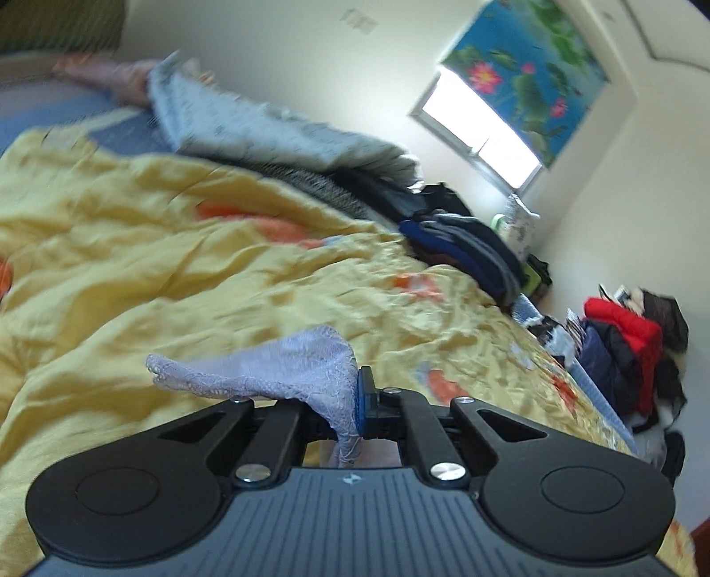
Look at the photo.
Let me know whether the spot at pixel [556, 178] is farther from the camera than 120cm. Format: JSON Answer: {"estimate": true}
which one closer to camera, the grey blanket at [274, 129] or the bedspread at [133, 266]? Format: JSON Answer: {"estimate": "bedspread"}
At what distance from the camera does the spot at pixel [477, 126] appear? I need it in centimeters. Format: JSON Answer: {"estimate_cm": 186.4}
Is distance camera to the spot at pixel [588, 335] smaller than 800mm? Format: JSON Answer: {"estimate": false}
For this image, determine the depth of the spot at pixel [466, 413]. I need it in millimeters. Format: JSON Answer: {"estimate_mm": 83}
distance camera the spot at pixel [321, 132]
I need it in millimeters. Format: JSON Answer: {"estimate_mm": 931}
